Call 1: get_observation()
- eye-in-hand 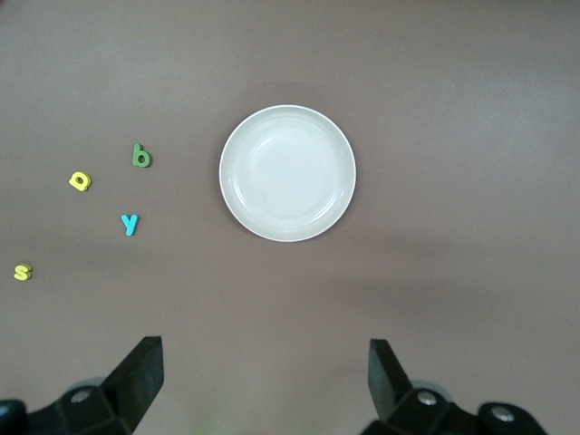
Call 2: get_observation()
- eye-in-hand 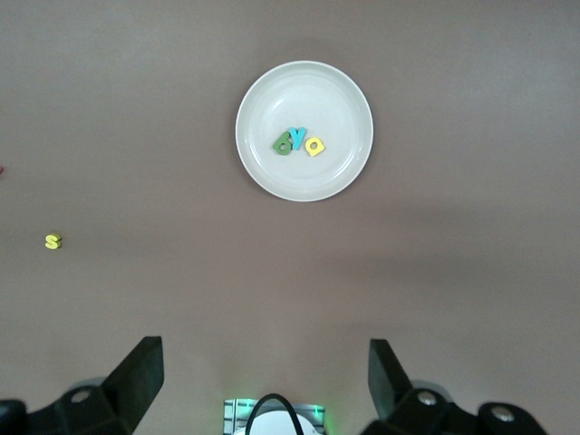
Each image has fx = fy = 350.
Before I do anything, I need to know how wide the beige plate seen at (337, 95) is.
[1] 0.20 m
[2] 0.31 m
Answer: [1] 0.20 m
